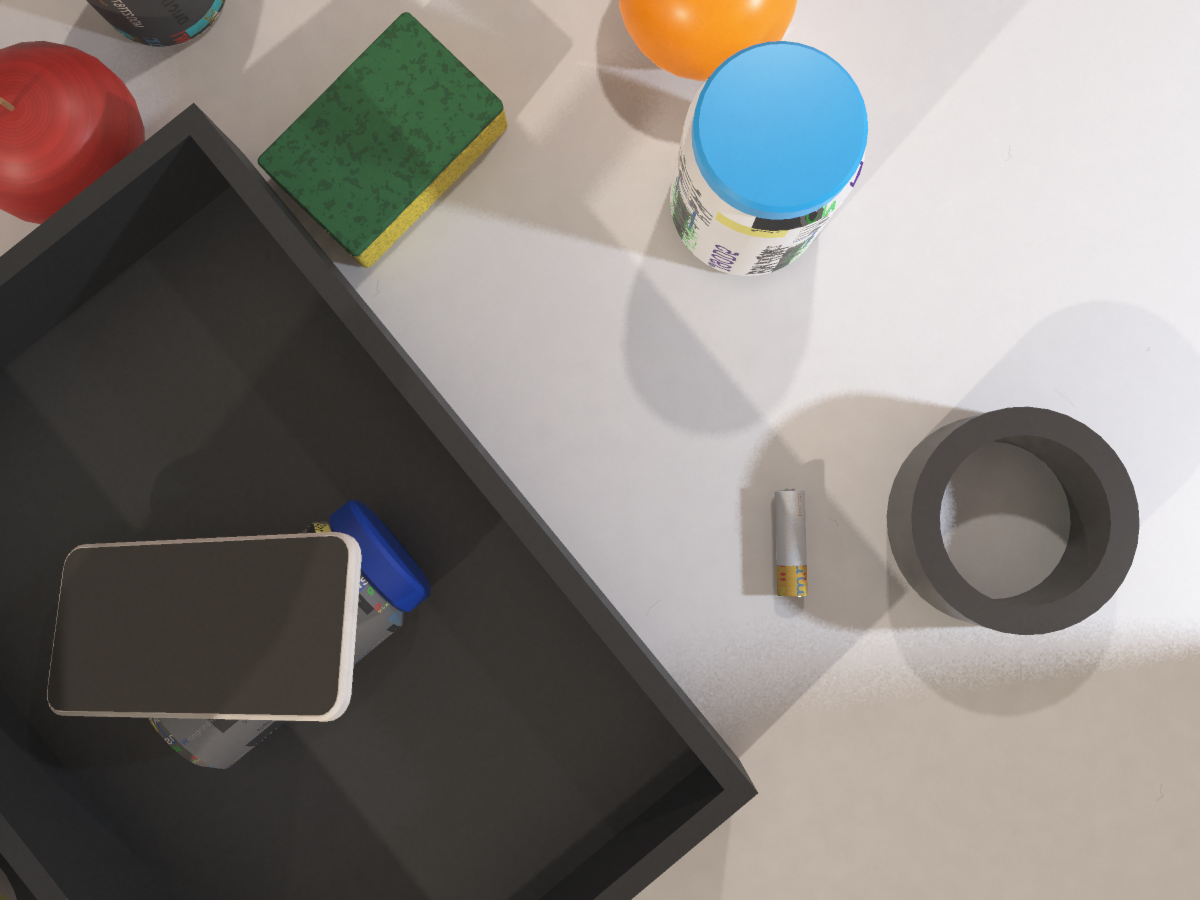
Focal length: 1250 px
(1) Which is nearer in depth, the jar at (x=766, y=156) or the battery at (x=791, y=543)?
Solution: the jar
(2) Give me the range from the camera to the spot at (x=487, y=199).
Solution: 612 millimetres
(3) What depth would a depth sensor at the camera report for the spot at (x=929, y=238)?
Solution: 611 millimetres
(4) Report the depth value at the sponge at (x=385, y=139).
Solution: 579 millimetres
